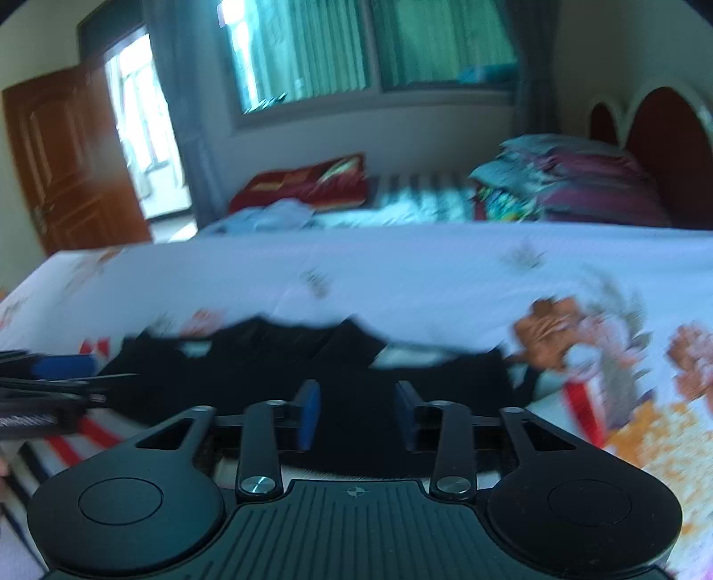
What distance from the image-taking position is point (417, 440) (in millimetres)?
94

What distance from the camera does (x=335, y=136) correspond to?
5.094ft

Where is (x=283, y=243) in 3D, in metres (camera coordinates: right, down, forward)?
(-0.101, -0.090, 0.441)

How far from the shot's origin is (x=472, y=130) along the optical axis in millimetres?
1431

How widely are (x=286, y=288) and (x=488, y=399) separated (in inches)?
9.32

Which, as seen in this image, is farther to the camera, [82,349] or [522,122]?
[522,122]

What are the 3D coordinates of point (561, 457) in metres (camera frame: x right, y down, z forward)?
(0.046, 0.033, 0.058)

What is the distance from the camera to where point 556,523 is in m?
0.040

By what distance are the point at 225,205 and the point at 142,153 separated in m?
2.621

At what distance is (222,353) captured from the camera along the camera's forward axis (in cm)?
27.4

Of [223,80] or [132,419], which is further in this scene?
[223,80]

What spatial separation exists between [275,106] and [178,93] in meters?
0.571

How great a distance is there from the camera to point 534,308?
269 mm

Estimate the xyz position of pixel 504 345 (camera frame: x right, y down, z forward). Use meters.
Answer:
(0.117, 0.028, 0.243)

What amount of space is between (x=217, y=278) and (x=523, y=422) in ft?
1.289

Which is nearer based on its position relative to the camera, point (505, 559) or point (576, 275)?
point (505, 559)

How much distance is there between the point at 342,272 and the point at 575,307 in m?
0.242

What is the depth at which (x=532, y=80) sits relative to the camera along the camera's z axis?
114.2 cm

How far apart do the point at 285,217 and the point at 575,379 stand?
2.706ft

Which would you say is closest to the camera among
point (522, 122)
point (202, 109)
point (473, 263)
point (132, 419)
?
point (132, 419)

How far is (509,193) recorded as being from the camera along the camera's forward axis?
0.899 metres

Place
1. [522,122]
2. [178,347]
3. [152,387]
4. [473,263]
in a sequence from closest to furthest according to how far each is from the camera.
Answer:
[152,387]
[178,347]
[473,263]
[522,122]

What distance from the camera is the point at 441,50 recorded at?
1.448m
